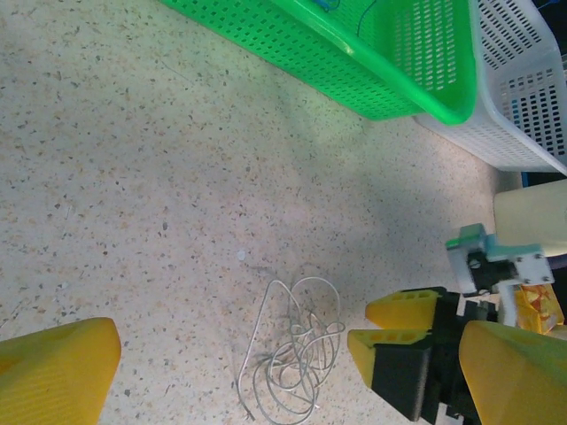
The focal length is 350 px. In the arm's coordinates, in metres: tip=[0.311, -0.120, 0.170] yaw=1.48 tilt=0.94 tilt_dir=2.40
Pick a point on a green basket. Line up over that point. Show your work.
Green basket: at (408, 64)
Where the gripper would land: (126, 311)
Offset right in the picture: about 0.277 m
Offset up in the picture: about 0.277 m
Picture right, in the arm's axes = (cos(yaw), sin(yaw)) = (cos(1.48), sin(1.48)) = (0.091, 0.996)
Picture up, in the arm's axes = (-sin(yaw), cos(yaw)) = (-0.996, 0.091)
Move = offset right * picture right + offset up * picture up = 0.277 * (0.091, 0.996) + 0.277 * (-0.996, 0.091) = (-0.251, 0.301) m
Target = tip + move = (0.311, -0.120) + (-0.251, 0.301) = (0.060, 0.181) m
Length of the move = sqrt((-0.251)^2 + 0.301^2) = 0.392 m
Already lined up (within 0.02 m)? 0.392 >= 0.02, so no
